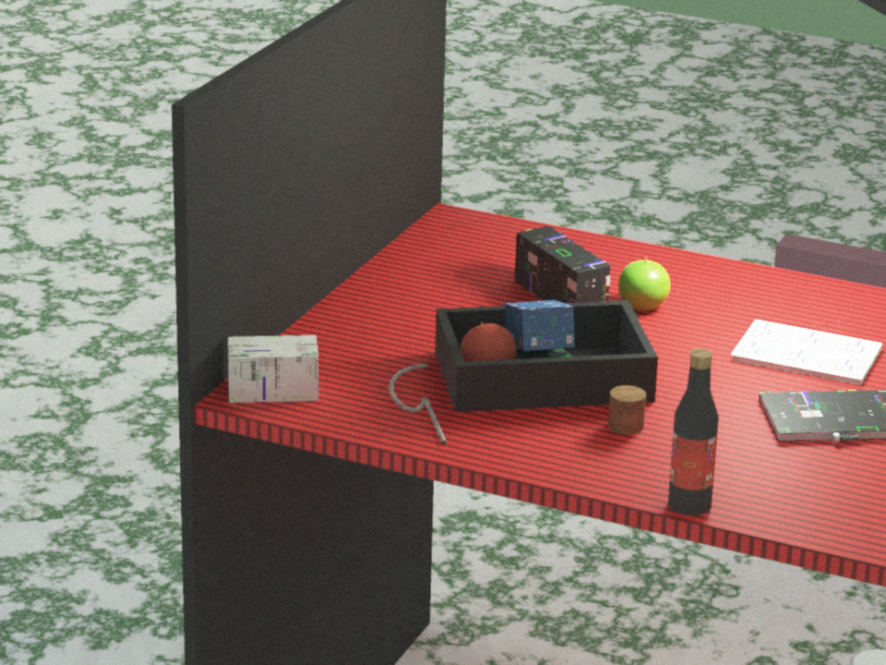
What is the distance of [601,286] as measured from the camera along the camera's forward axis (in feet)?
12.706

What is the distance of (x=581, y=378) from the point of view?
359.3cm

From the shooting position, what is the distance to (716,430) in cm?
328.8

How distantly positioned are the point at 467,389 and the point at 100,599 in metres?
1.430

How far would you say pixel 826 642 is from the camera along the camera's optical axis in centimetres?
466.8

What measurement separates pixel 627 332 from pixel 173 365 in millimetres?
2144

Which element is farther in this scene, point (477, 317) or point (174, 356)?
point (174, 356)

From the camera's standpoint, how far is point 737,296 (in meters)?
3.980

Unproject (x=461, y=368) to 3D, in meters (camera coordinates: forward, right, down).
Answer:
(3.556, 0.027, 0.053)

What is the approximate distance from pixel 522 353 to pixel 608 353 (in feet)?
0.520

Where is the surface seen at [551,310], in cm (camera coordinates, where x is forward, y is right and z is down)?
(360.2, 15.9, -3.2)

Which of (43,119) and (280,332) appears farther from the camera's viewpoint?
(43,119)

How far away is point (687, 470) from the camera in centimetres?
329.7

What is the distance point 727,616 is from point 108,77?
3.402 m

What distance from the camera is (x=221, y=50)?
7.707 metres

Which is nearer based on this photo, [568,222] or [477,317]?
[477,317]

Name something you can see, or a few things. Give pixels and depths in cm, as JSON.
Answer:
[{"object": "book", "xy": [807, 352], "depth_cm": 377.4}, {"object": "box", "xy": [272, 368], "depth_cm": 357.7}]

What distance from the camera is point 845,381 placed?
3.706m
